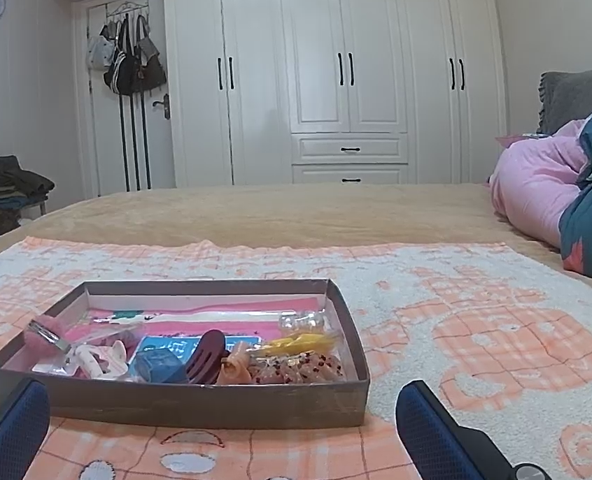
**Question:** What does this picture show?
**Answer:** An open box of assorted small items sits on a patterned orange and white cloth, with white cupboards behind it and dark gripper tips at the lower edge.

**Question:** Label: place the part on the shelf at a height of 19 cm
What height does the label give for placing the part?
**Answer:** The label gives a height of 19 cm.

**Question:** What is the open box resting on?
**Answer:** A patterned orange and white cloth

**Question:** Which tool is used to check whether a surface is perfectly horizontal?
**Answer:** A spirit level

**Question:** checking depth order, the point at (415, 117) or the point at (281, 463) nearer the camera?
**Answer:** the point at (281, 463)

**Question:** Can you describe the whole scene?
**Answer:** A shallow open box holding a mix of small items rests on an orange and white patterned cloth, with a plain tan surface beyond it. Tall white cupboards with dark handles line the back wall, and bags hang on a white door to the left. Pink and teal fabric is bunched up on the right, and two dark gripper tips show at the bottom.

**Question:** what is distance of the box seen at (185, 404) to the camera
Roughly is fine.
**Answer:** 11 inches

